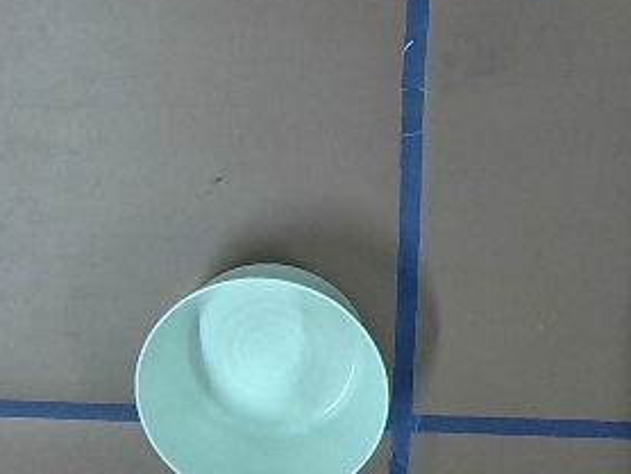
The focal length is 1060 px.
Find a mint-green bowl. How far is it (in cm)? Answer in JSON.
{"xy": [262, 395], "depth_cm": 53.7}
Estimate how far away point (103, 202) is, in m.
0.512
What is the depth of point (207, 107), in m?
0.495
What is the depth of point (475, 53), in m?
0.481
